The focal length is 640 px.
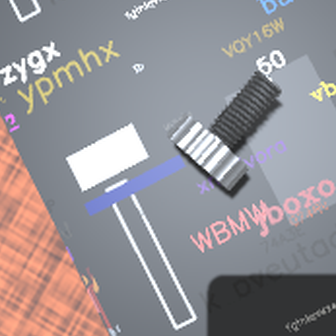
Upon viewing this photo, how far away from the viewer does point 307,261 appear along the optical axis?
0.745 ft

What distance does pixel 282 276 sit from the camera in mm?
228

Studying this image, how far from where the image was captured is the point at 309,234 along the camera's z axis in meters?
0.23

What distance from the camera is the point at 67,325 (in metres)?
0.26

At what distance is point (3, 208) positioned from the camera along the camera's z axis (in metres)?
0.27

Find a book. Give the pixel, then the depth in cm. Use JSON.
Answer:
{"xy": [332, 161], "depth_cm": 22.9}

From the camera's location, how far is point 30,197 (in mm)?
268

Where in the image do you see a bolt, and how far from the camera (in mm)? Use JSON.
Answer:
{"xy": [226, 130], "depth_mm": 216}
